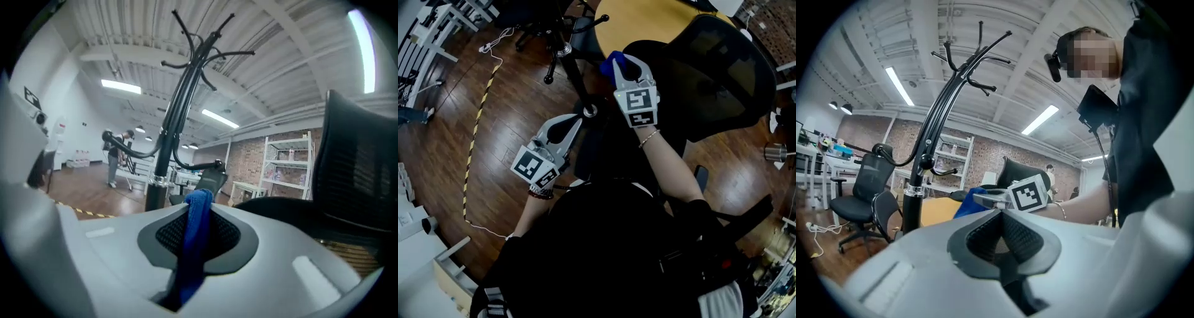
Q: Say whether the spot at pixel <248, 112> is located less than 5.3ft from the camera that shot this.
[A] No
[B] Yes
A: [A]
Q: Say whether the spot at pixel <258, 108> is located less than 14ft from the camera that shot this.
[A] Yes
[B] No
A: [A]
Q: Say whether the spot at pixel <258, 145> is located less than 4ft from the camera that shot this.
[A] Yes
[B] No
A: [B]
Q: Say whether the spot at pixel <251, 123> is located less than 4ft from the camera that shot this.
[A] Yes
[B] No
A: [B]
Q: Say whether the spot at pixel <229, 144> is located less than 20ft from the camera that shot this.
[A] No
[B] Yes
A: [B]
